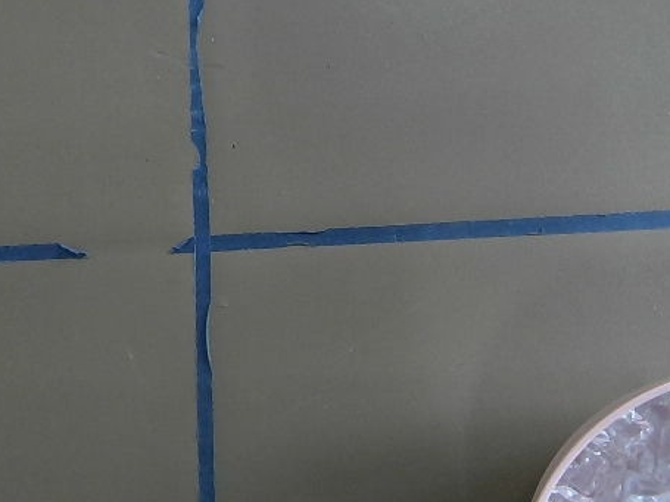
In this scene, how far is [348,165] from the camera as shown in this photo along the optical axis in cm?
39.9

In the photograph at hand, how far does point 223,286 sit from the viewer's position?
15.99 inches

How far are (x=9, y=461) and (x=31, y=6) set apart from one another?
11.22 inches

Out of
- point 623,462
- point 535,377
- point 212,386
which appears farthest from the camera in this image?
point 212,386

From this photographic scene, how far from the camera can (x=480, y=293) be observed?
1.266 feet

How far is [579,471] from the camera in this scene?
1.055 ft

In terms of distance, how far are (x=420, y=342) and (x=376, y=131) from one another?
0.409ft

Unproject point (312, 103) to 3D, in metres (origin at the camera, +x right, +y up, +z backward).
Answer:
(-0.013, 0.088, -0.403)

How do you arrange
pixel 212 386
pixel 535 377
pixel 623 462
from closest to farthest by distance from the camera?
pixel 623 462
pixel 535 377
pixel 212 386

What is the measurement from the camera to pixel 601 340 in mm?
376

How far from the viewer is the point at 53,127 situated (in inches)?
16.71

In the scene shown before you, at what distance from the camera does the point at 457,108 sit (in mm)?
391

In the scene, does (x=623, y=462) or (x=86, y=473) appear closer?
(x=623, y=462)

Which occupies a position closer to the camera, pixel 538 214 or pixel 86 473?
pixel 538 214

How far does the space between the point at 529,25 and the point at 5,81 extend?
12.78 inches

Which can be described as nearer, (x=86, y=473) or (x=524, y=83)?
(x=524, y=83)

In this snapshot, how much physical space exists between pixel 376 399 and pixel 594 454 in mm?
121

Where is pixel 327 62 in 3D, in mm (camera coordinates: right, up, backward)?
(-4, 112, -402)

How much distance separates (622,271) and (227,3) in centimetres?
27.9

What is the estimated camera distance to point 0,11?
43.3cm

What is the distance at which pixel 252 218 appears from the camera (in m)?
0.405

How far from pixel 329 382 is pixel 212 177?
0.459 ft

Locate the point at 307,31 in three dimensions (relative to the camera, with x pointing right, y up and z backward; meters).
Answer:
(-0.017, 0.132, -0.405)
